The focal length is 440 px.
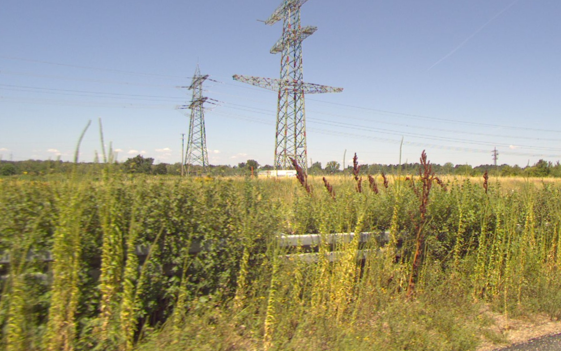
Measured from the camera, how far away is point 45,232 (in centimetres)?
375

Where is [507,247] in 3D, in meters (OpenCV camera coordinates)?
(2.62, 0.80, 4.88)

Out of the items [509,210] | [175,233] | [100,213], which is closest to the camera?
[100,213]

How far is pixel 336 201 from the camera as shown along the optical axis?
5383mm

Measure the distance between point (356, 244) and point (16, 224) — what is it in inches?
120

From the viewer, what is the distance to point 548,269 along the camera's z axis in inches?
203

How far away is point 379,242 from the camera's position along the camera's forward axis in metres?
5.13

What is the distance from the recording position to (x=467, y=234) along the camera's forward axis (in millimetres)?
5035

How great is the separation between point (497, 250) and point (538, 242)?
2.29 ft

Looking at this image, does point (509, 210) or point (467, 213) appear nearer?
point (467, 213)

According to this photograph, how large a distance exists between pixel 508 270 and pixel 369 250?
1810 millimetres

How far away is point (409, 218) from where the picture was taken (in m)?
5.11

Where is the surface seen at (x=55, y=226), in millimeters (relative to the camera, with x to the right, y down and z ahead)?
(-1670, 364, 3483)

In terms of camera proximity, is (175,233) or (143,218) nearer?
(143,218)

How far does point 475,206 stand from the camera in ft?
17.4

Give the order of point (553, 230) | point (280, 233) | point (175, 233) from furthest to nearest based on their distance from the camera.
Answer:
point (553, 230)
point (280, 233)
point (175, 233)

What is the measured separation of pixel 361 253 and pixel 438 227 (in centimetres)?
110

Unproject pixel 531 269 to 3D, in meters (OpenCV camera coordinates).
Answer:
(3.13, 1.13, 5.25)

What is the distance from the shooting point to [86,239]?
3.54m

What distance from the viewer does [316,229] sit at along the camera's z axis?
4.52 metres

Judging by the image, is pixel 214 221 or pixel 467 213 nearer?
pixel 214 221

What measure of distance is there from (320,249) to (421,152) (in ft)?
4.98

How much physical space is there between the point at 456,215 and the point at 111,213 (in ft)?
12.3
